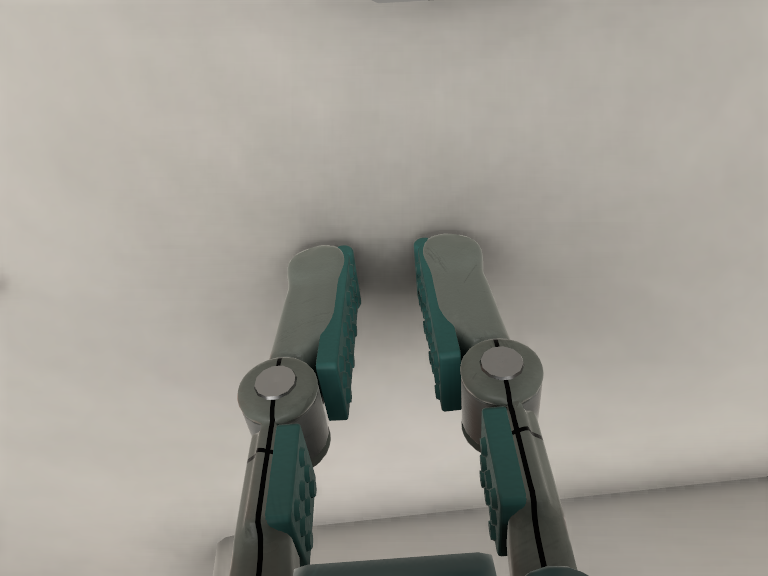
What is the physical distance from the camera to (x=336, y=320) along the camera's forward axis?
0.350 ft

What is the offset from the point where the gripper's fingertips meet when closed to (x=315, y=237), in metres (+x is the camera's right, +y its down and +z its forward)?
(-0.015, -0.014, 0.003)

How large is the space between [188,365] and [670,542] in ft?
0.578

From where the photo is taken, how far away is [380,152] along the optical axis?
10.8cm

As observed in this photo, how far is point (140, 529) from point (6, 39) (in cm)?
20.0

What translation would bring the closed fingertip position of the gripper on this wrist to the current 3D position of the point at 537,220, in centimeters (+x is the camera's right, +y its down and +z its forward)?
(3.0, -1.7, 0.2)

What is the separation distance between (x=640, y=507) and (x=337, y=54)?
0.201 meters

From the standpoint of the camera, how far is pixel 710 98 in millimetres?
102

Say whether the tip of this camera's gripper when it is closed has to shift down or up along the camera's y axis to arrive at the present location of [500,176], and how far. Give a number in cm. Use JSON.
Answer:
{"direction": "up", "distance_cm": 2.4}

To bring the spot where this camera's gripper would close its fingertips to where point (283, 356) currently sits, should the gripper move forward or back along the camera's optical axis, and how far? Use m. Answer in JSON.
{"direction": "back", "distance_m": 0.019}

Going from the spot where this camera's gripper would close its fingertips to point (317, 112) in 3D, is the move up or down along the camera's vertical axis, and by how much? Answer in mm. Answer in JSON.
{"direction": "up", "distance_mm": 33}

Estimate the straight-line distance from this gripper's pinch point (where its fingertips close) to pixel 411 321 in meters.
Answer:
0.026

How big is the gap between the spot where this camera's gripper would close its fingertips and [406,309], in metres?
0.022

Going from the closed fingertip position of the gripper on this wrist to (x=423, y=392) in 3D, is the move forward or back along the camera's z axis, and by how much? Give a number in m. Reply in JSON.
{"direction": "forward", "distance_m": 0.049}

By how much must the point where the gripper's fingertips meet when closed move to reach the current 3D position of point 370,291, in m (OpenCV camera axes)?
(-0.004, -0.002, 0.016)

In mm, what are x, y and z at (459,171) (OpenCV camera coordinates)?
(14, -22, 112)

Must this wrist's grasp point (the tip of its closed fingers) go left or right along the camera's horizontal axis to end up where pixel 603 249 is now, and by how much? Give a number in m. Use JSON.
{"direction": "right", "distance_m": 0.046}

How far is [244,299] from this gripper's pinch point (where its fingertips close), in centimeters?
3.6

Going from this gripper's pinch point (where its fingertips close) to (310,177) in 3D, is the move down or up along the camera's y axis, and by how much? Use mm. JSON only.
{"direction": "up", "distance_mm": 24}

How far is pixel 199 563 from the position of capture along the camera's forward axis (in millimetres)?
267
